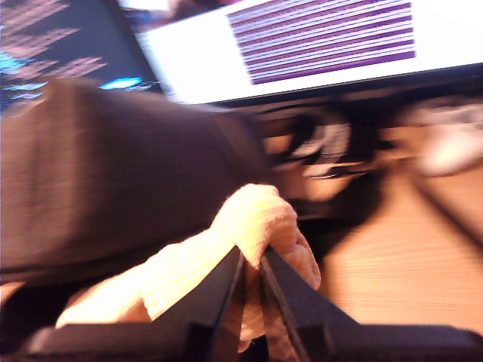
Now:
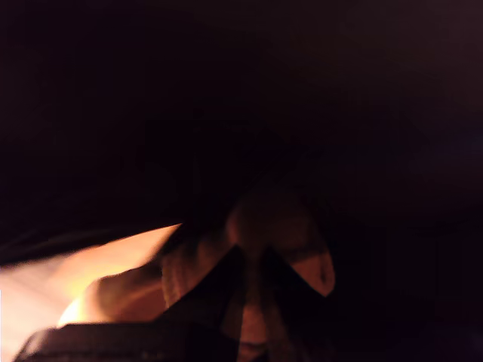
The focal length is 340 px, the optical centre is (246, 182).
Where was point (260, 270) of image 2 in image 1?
on the gripper
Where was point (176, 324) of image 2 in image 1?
on the gripper
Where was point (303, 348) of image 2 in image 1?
on the gripper
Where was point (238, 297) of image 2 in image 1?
on the gripper
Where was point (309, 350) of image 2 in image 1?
on the gripper
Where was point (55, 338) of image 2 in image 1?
on the gripper
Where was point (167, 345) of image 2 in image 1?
on the gripper
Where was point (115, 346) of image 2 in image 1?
on the gripper
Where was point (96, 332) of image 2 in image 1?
on the gripper
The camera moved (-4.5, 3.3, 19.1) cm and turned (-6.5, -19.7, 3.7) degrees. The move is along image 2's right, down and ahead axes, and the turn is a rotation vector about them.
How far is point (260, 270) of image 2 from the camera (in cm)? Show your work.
Same point in image 1: it moves with the camera, so can't triangulate
Depth ≈ 11.3 cm
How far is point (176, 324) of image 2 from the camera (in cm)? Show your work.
Same point in image 1: it moves with the camera, so can't triangulate
Depth ≈ 5.7 cm
